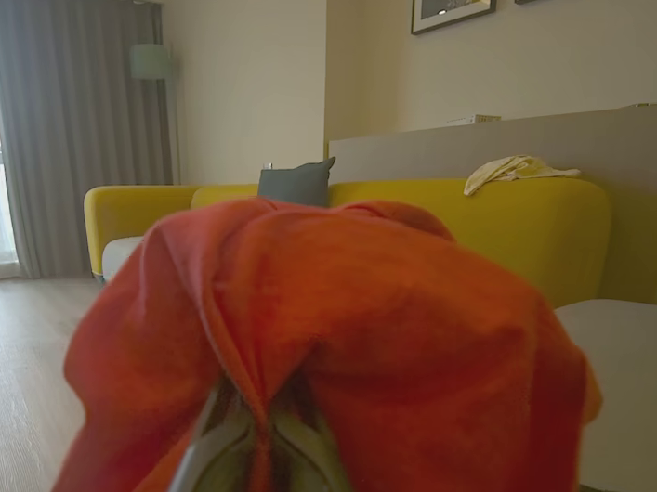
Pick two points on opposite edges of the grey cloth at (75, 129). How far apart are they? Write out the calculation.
Actual span ≈ 115.4 cm
Edges: (1, 134), (166, 123)
Span in pixels = √((166 − 1)² + (134 − 123)²) = 165 px
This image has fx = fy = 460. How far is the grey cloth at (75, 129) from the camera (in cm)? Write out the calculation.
Depth = focal length × actual span / span in pixels = 460 × 115.4 / 165 = 321.7 cm
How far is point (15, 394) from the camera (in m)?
1.418
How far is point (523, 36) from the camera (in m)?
1.726
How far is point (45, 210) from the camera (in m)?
3.143
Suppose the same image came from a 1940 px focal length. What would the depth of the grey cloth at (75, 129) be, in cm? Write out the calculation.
Depth = focal length × actual span / span in pixels = 1940 × 115.4 / 165 = 1356.8 cm
